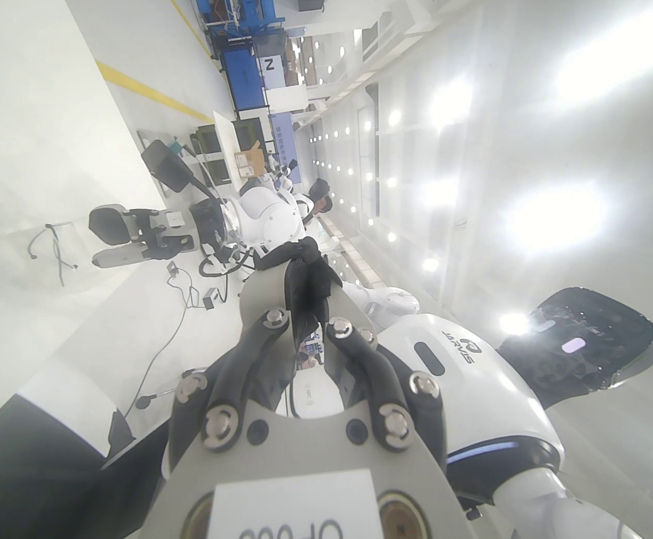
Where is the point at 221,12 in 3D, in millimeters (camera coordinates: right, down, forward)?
(-1936, -4683, 4053)

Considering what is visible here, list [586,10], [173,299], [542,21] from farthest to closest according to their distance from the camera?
[542,21]
[586,10]
[173,299]

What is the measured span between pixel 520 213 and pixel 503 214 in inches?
9.17

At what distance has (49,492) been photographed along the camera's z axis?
1.470ft

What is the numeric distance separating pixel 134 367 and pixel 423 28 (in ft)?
20.890

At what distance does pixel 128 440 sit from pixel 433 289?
5.531 meters

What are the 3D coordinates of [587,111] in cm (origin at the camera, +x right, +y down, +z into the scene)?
(300.0, -182.1, 283.6)

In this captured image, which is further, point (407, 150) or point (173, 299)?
point (407, 150)

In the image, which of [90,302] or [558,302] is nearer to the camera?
[90,302]

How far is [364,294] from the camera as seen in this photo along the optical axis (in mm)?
620

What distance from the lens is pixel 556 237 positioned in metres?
3.284

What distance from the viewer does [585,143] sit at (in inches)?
113.89

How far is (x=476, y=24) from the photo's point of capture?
143.35 inches

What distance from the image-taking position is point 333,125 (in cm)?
667.8

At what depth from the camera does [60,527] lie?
42.8cm

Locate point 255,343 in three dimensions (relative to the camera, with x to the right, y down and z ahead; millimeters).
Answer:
(-27, 28, 86)

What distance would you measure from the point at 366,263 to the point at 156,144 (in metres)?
6.634

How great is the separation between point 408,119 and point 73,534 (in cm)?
634.0

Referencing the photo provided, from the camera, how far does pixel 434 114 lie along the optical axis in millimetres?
4494

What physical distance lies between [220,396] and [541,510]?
0.479 meters

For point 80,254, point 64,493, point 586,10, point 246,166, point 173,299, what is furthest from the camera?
point 586,10

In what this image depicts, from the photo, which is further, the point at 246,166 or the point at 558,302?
the point at 246,166

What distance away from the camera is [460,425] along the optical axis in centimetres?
34.8
